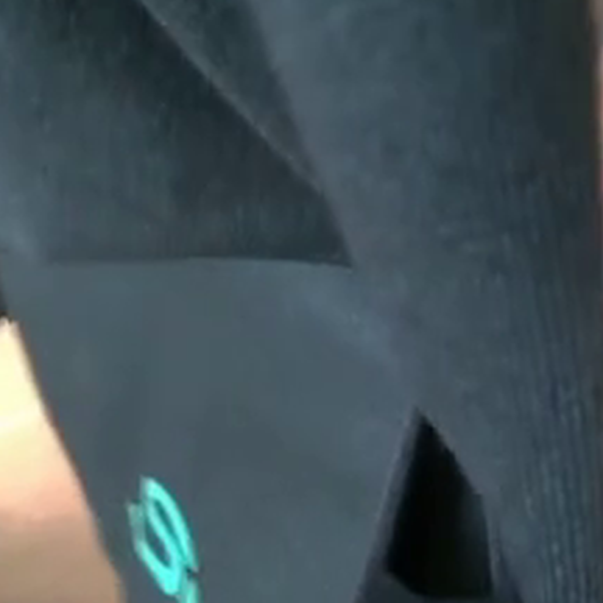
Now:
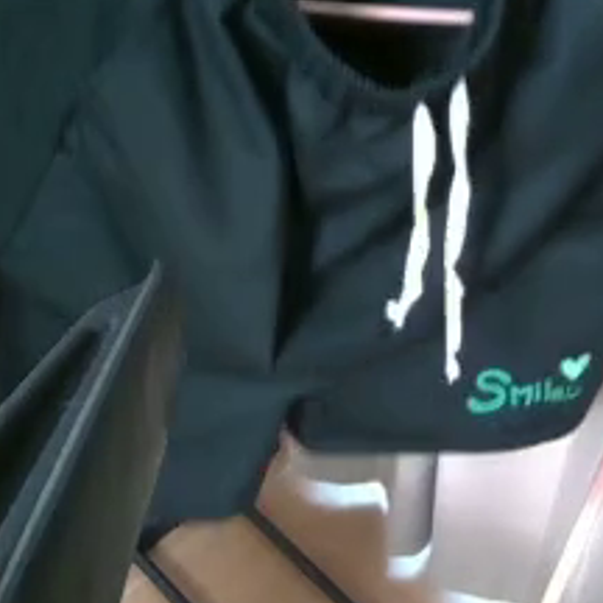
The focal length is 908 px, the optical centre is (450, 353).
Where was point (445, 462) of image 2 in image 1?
hidden
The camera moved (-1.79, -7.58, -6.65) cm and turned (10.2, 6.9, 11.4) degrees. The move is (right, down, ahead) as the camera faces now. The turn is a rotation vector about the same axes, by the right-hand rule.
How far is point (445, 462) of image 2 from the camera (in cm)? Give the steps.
In image 1: hidden, so can't triangulate
Estimated depth ≈ 107.9 cm
